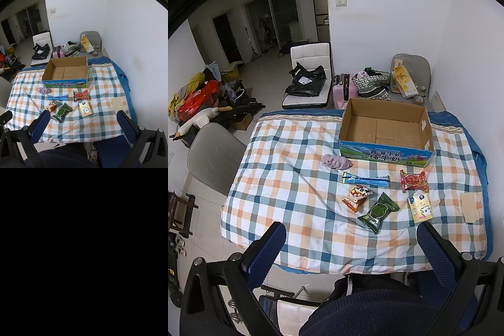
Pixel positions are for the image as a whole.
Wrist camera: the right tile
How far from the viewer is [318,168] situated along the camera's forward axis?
0.58 metres

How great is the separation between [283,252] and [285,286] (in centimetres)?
87.2

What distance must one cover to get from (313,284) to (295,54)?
1986 millimetres

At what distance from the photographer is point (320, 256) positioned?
1.404 ft

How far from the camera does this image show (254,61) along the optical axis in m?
3.33

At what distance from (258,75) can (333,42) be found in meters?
2.45

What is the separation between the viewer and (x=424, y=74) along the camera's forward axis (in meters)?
1.10

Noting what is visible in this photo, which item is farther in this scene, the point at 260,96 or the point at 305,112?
the point at 260,96

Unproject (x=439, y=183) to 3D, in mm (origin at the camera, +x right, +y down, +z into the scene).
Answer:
(390, 57, 509)

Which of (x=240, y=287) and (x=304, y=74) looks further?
(x=304, y=74)

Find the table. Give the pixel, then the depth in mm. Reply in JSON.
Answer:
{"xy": [267, 165], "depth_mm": 606}

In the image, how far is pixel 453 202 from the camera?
46.9 cm

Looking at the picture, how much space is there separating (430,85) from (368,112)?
1.04 metres

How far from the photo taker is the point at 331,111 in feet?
2.40

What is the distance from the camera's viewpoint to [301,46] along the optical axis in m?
1.14

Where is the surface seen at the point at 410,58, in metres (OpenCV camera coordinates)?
(0.622, -0.985, 1.050)

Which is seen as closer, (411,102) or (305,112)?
(305,112)

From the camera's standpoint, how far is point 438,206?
47.5 cm
